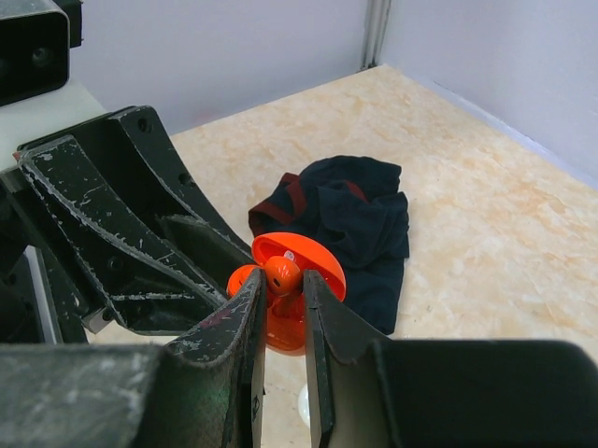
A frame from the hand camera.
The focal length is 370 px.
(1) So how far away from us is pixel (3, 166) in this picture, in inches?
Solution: 6
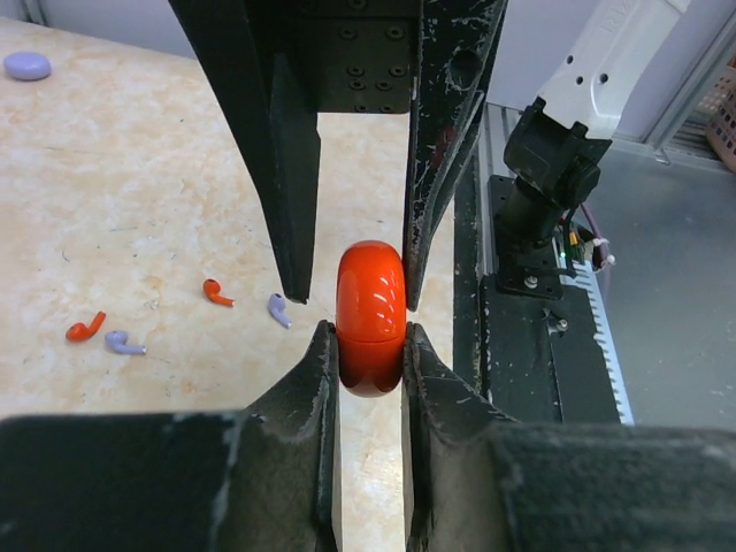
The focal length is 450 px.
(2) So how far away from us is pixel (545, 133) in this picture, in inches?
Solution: 16
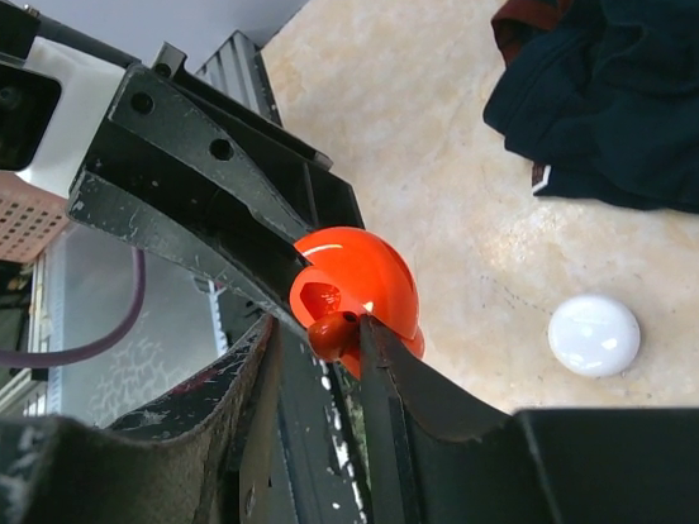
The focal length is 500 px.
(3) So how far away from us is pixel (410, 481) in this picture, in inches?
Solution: 3
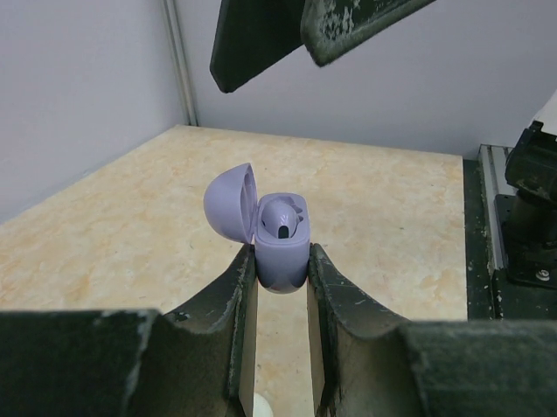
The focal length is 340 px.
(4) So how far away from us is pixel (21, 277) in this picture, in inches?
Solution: 18
